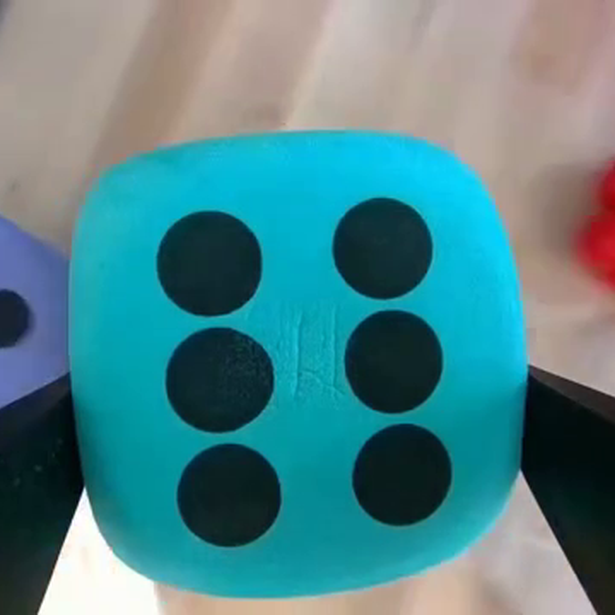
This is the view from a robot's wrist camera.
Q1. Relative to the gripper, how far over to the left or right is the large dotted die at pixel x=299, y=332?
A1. Left 0.4 cm

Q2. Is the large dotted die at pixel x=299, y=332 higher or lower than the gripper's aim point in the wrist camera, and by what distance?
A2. Up 1.9 cm

